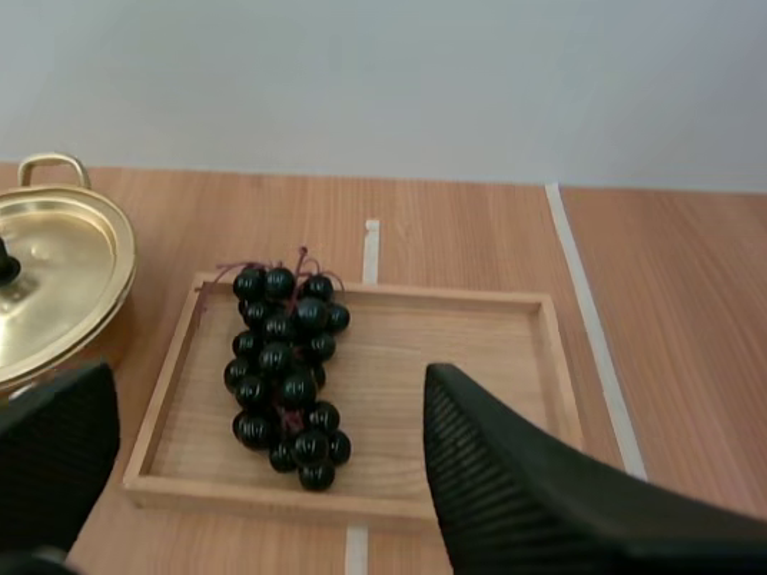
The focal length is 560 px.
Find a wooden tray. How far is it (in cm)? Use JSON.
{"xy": [188, 464], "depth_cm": 33.1}
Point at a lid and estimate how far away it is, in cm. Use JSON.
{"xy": [0, 289], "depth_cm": 34.0}
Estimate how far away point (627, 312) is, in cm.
41.2
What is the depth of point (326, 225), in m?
0.485
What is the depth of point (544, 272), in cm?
44.1
